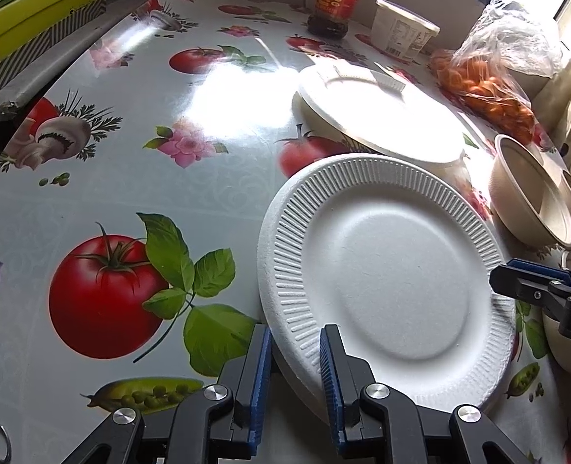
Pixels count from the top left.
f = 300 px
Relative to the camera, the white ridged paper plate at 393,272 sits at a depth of 163 millimetres.
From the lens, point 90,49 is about 218 millimetres away.
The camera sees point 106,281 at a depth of 133 millimetres.
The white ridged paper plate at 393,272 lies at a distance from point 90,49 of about 340 millimetres.
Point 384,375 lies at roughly 127 millimetres from the camera.
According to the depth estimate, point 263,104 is 244 millimetres from the camera.
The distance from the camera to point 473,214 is 186 millimetres.
